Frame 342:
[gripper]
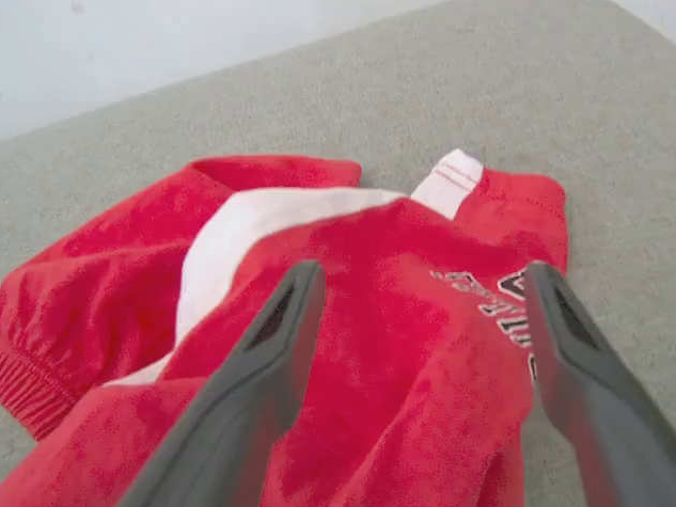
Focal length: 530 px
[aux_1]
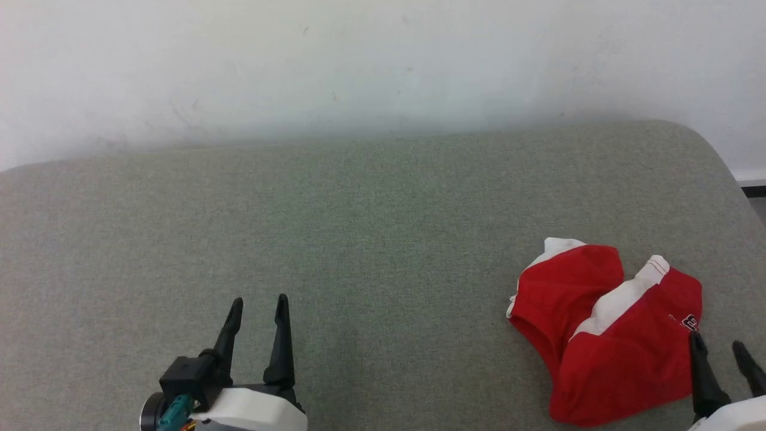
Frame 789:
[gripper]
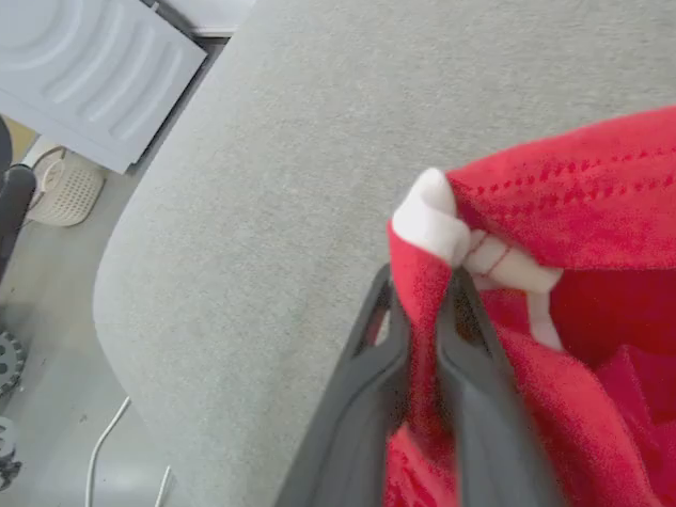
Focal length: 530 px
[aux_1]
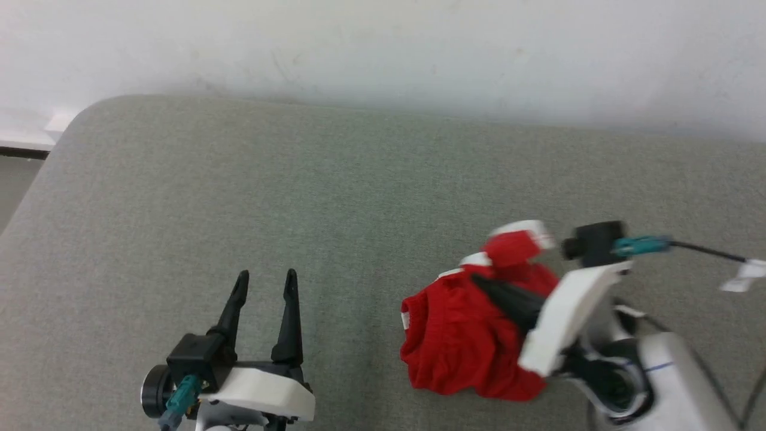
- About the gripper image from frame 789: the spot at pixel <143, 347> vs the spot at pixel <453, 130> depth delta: 0.172 meters
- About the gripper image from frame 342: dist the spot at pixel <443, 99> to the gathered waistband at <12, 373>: 0.272 meters
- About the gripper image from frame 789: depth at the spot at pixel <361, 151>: 0.348 meters
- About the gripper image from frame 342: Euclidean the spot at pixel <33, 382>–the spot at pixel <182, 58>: 0.458 meters
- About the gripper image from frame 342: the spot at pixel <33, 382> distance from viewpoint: 0.208 meters
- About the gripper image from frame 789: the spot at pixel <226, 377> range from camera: 0.357 meters
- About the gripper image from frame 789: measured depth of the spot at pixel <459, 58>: 0.320 meters
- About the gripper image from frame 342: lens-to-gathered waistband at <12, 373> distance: 0.212 meters
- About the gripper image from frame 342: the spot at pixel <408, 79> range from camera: 0.377 meters
